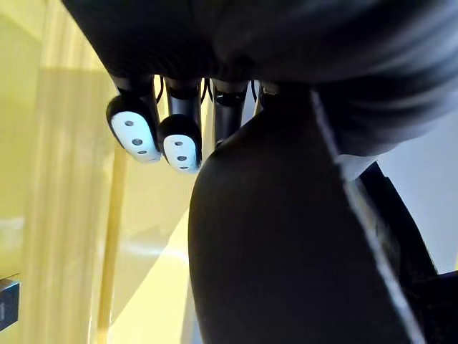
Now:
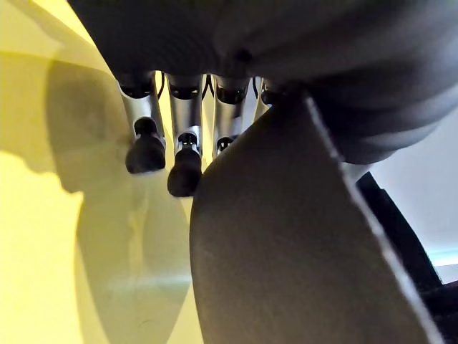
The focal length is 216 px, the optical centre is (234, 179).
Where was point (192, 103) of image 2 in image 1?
on the gripper
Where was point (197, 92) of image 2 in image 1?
on the gripper
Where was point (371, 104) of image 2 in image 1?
on the gripper
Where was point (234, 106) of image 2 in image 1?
on the gripper
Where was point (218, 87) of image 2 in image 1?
on the gripper
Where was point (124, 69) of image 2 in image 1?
on the gripper
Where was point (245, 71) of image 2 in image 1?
on the gripper
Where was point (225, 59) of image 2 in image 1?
on the gripper
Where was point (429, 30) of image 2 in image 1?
on the gripper
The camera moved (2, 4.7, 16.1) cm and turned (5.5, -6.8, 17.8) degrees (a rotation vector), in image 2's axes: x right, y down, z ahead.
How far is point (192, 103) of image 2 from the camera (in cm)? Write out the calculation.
In image 1: it moves with the camera, so can't triangulate
Depth by eye ≈ 10.9 cm
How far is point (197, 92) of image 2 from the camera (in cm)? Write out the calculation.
In image 1: it moves with the camera, so can't triangulate
Depth by eye ≈ 10.5 cm
